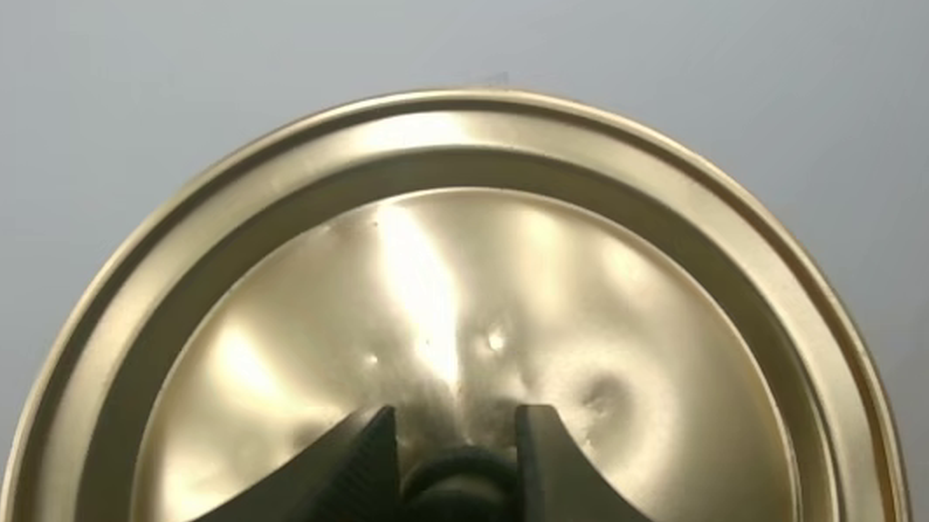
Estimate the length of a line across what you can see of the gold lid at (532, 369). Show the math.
Physical size ~ 16.1 cm
Edge pixels: (71, 320), (888, 408)
Apparent size = sqrt((888 - 71)**2 + (408 - 320)**2) = 822 px
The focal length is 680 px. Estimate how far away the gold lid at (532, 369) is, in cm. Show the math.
Distance from the camera = focal length * physical size / apparent size = 680 * 16.1 / 822 = 13.3 cm
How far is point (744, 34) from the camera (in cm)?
38.6
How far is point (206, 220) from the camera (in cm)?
13.8
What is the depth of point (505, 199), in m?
0.141
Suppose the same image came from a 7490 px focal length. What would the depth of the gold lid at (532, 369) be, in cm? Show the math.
Distance from the camera = focal length * physical size / apparent size = 7490 * 16.1 / 822 = 146.7 cm
